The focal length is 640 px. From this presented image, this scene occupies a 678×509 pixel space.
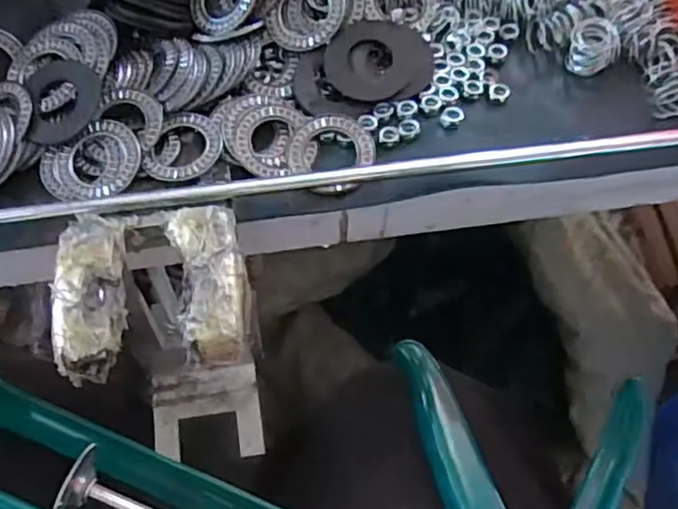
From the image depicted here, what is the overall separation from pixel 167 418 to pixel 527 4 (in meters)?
0.30

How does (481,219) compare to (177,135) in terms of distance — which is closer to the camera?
(177,135)

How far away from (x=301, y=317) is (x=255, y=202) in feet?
0.92

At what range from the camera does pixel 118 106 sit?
310 millimetres

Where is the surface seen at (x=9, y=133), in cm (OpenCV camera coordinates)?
(-15.7, -5.8, 29.8)

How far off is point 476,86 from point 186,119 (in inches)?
5.65

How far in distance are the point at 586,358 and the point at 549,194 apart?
10.76 inches

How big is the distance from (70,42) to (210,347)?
0.592 feet

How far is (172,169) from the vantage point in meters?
0.30

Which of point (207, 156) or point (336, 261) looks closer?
point (207, 156)

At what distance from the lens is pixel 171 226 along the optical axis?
0.26 metres

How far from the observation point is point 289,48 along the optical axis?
1.109ft

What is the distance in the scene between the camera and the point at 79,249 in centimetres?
25.3

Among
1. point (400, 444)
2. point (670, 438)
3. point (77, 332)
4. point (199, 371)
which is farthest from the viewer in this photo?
point (670, 438)

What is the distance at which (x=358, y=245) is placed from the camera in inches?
22.22

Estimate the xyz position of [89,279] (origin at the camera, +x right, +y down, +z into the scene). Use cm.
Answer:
(-9.9, 1.0, 24.6)

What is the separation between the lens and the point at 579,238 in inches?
23.11

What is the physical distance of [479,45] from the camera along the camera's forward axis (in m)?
0.35

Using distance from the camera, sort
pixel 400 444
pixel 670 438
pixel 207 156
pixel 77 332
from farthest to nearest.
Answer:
pixel 670 438 → pixel 400 444 → pixel 207 156 → pixel 77 332

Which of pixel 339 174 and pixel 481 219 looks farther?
pixel 481 219

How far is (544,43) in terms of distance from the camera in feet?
1.16

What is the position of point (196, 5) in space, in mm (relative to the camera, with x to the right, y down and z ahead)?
(-76, -129, 343)
